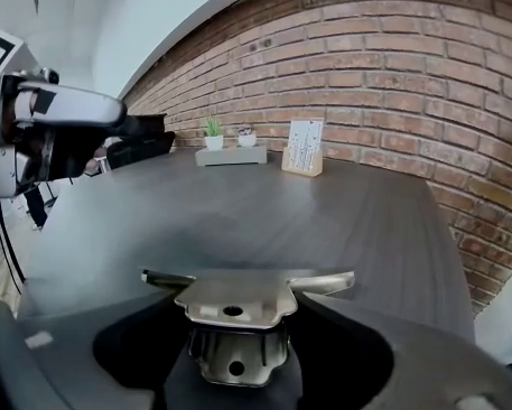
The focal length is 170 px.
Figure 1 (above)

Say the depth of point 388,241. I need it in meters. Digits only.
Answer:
0.195
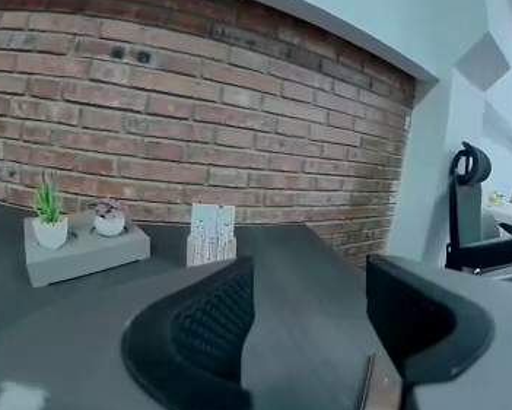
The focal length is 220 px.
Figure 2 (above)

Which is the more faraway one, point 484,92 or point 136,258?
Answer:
point 484,92
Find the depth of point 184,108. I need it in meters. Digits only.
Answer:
0.553
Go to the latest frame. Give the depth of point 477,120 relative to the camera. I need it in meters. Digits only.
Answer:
0.671
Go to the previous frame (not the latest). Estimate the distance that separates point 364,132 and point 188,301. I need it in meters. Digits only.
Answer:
0.609
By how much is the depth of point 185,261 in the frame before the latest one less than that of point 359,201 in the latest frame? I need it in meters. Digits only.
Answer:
0.653
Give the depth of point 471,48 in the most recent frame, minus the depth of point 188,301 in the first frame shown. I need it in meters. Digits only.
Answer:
0.373
